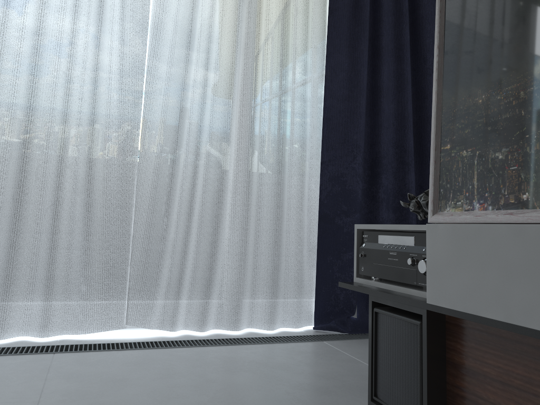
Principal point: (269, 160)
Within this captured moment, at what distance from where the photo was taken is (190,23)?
217 centimetres

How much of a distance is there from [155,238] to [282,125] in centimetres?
81

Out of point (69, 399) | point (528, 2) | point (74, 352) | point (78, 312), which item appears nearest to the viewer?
point (528, 2)

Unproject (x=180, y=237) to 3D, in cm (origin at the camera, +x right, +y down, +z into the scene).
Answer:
(-41, 35, 210)

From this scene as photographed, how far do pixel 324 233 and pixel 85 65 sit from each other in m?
1.38

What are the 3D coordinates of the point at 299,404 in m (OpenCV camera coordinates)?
(0.08, 0.67, 1.28)

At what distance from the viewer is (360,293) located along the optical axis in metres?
2.42

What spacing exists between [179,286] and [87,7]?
4.32 feet

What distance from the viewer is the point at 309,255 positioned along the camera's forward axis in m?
2.35

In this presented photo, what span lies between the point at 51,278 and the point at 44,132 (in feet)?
2.00

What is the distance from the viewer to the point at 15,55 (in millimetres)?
1984

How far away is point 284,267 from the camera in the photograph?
89.6 inches

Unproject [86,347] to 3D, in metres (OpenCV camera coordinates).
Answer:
(-0.71, 0.73, 1.81)

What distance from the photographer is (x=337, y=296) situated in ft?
7.61

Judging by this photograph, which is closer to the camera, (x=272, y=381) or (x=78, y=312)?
(x=272, y=381)

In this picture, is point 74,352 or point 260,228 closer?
point 74,352

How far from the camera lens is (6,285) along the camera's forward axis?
1810 millimetres

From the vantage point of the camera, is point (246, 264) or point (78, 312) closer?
point (78, 312)

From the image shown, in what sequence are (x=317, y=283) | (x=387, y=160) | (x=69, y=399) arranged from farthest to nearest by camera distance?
1. (x=387, y=160)
2. (x=317, y=283)
3. (x=69, y=399)

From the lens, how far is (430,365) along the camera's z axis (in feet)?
3.57

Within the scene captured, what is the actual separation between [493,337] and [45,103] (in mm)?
1848

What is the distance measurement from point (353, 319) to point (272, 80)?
127 centimetres

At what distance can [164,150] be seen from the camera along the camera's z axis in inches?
83.8
